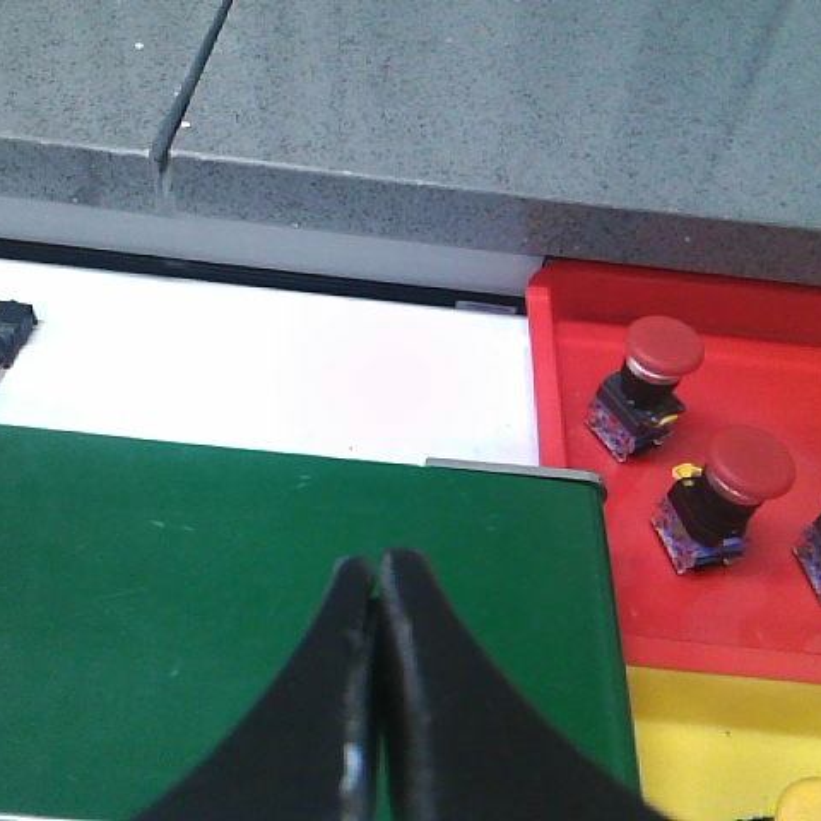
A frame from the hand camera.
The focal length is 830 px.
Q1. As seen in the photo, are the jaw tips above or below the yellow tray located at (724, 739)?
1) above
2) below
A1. 1

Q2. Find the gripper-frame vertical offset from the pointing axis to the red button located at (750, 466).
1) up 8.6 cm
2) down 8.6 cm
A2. 2

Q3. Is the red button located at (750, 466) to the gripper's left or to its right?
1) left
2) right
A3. 2

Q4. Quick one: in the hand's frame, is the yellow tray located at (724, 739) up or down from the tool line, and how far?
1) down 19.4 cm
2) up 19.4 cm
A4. 1

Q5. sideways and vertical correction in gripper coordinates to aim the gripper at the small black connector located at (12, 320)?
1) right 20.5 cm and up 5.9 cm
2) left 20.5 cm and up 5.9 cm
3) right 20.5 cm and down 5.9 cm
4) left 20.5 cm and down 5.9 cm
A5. 4

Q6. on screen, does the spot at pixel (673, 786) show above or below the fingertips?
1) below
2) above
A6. 1

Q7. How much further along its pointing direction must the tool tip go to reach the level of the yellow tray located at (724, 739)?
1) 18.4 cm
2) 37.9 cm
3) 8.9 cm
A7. 1

